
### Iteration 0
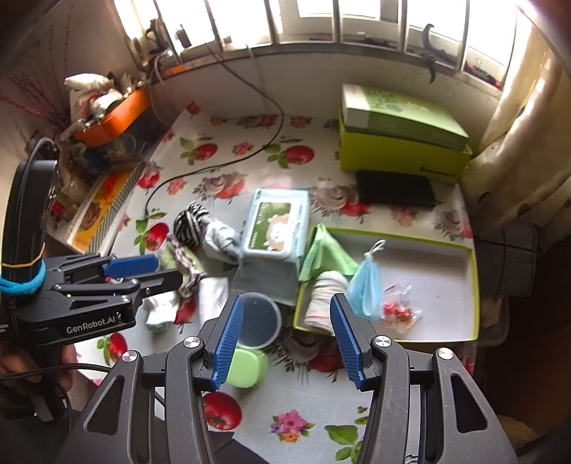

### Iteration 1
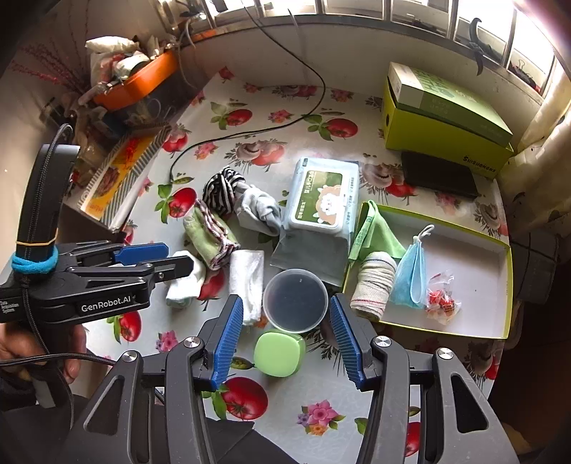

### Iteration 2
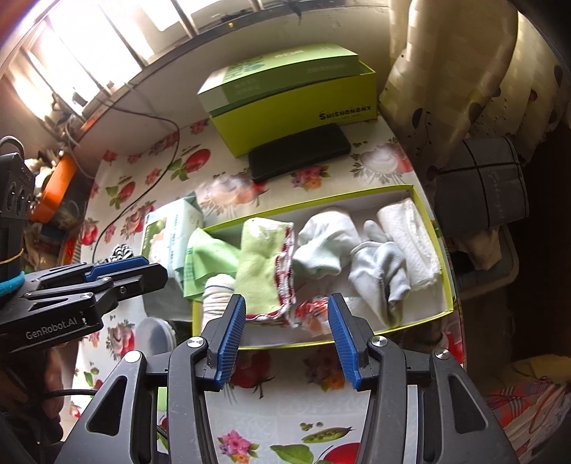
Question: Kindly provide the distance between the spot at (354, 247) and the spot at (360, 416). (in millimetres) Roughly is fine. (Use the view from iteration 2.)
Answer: Roughly 191mm

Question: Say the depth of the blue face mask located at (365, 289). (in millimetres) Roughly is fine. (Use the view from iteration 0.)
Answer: Roughly 277mm

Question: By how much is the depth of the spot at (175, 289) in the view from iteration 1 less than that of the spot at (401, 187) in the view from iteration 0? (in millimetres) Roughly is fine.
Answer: 91mm

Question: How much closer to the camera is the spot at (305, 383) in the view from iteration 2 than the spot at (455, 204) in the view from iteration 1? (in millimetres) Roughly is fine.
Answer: 94mm

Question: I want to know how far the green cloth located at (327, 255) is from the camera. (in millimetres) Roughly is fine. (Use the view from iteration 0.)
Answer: Roughly 297mm

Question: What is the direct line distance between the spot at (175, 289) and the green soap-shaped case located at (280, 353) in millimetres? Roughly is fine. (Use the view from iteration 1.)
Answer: Roughly 178mm

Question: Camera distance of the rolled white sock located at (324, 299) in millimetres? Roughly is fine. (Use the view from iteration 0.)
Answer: Roughly 265mm

